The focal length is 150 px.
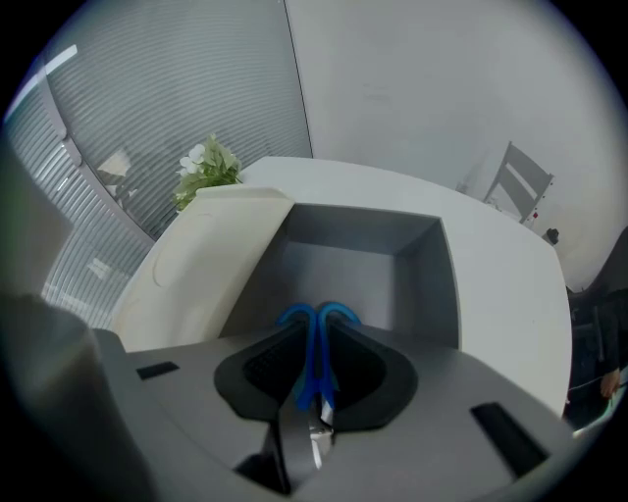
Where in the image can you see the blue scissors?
(315, 365)

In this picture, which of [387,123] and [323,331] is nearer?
[323,331]

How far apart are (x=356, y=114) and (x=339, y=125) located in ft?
0.448

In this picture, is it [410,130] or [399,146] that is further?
[399,146]

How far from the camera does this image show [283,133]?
726 millimetres

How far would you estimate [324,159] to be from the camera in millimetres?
1035

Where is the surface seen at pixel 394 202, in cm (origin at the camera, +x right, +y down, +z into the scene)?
(11.3, -6.7, 19.1)

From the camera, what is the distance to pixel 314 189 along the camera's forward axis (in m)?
0.229

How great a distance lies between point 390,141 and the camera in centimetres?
74.8

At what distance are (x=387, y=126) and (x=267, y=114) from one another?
681 millimetres

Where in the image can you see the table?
[510, 294]

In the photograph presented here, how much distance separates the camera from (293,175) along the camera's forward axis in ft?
0.886

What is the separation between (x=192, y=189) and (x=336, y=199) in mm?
249

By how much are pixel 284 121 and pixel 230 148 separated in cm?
37.9

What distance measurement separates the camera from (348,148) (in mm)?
895

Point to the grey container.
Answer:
(432, 294)

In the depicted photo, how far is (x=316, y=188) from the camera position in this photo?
0.231 m

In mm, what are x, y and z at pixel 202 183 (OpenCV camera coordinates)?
(-196, -115, 210)

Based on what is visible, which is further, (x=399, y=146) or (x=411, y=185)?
(x=399, y=146)

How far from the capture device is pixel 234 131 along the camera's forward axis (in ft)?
1.651
